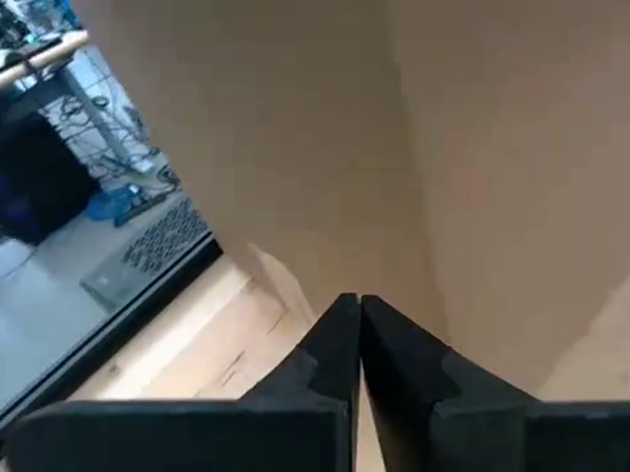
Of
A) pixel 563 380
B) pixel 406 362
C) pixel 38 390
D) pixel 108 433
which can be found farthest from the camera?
pixel 38 390

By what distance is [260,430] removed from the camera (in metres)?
0.033

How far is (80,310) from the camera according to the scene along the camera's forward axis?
1.719m

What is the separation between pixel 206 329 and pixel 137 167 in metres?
1.929

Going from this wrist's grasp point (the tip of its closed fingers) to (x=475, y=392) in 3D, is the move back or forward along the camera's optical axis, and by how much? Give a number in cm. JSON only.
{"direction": "back", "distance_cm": 5.1}

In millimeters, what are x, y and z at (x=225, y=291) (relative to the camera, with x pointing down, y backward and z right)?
(51, -388, -82)

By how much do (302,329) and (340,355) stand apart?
26.2 centimetres

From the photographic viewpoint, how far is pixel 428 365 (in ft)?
0.217

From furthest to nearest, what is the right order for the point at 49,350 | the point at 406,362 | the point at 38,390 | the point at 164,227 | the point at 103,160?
the point at 103,160
the point at 49,350
the point at 164,227
the point at 38,390
the point at 406,362

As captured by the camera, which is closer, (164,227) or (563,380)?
(563,380)

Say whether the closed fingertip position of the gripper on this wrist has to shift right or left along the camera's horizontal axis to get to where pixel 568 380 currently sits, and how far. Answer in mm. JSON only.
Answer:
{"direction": "right", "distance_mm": 132}

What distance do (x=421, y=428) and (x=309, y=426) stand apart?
3.2cm

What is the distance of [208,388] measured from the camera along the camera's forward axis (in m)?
0.312

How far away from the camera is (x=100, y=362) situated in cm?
36.6

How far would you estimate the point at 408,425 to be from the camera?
0.064 meters

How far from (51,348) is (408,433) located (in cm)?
187.7

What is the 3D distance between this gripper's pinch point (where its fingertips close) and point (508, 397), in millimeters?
55

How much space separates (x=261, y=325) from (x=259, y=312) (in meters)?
0.015

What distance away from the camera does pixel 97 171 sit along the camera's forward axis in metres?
2.205

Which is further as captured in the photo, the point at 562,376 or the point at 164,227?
the point at 164,227

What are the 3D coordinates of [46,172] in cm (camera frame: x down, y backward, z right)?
(-30.6, -204.5, -128.8)

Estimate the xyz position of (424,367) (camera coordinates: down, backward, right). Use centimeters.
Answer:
(2.1, -6.6, 1.7)

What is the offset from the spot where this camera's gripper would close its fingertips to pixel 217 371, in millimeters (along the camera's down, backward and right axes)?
(83, -213, -86)

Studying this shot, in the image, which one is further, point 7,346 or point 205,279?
point 7,346

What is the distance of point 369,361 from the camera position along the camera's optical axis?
0.086 m

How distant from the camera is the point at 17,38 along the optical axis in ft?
6.262
